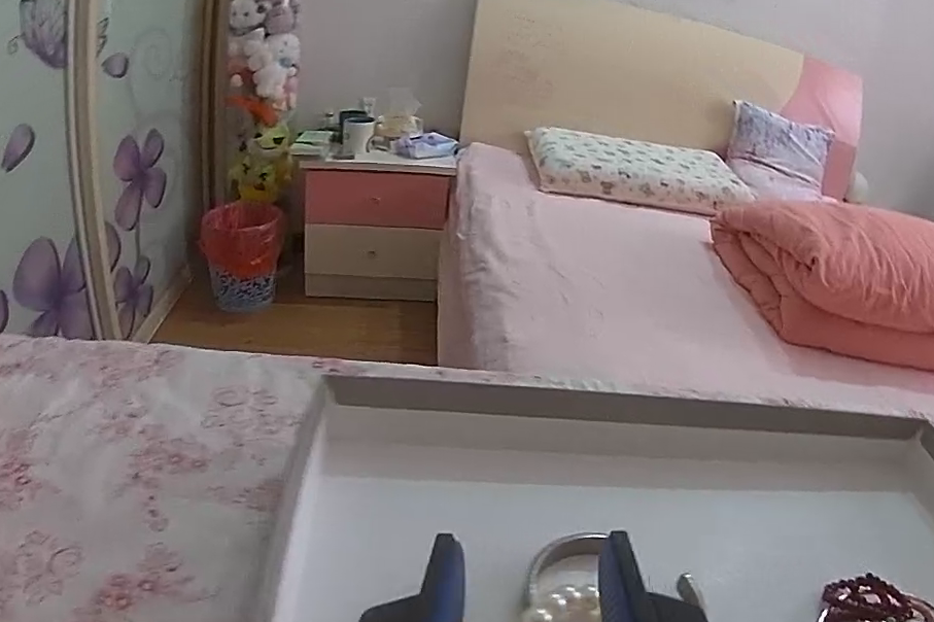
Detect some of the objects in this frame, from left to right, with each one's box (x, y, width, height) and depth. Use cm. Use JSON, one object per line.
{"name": "trash bin", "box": [200, 201, 86, 112], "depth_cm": 167.7}
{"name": "pink nightstand", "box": [299, 154, 157, 147], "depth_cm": 182.0}
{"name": "pillow", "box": [526, 128, 228, 88], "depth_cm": 168.7}
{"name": "pillow", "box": [727, 101, 107, 100], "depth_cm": 198.9}

